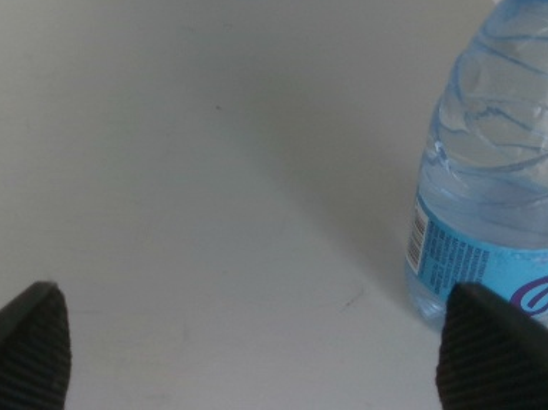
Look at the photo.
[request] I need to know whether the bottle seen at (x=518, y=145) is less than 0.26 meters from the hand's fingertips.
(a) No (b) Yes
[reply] (b)
